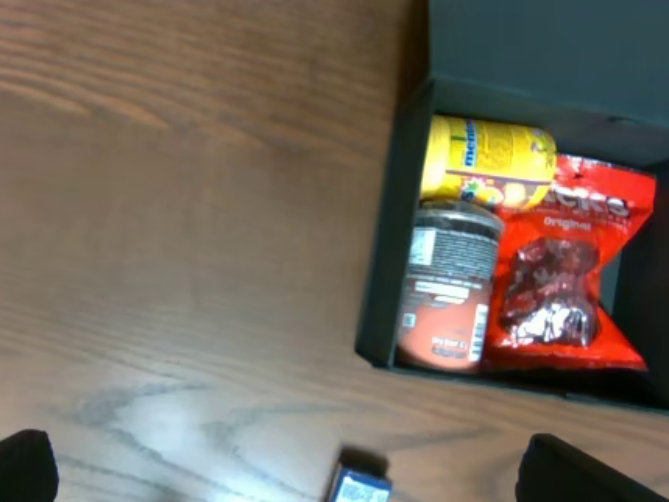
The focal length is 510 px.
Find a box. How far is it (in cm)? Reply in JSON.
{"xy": [588, 69], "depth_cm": 31.4}
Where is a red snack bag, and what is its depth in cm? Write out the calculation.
Position in the image: (551, 329)
Edge pixels: (564, 366), (577, 158)
Span in pixels = √((577 − 564)² + (366 − 158)²) = 208 px
True span ≈ 15.0 cm
Distance from the camera = focal length × true span ÷ span in pixels = 510 × 15.0 ÷ 208 = 36.8 cm
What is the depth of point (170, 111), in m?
0.374
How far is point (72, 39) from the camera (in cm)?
36.9
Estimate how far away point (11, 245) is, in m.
0.367
